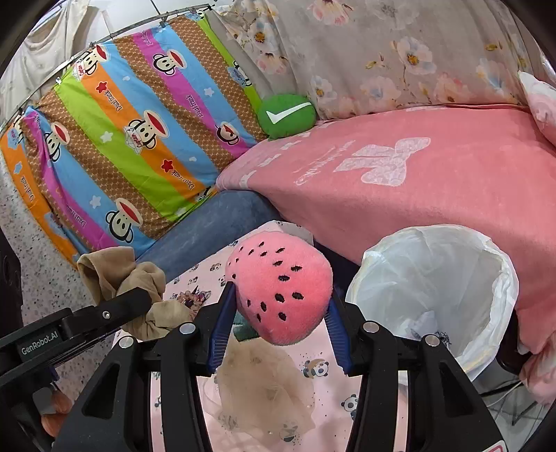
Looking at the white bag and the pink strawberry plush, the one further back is the white bag.
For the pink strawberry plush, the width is 53 mm.
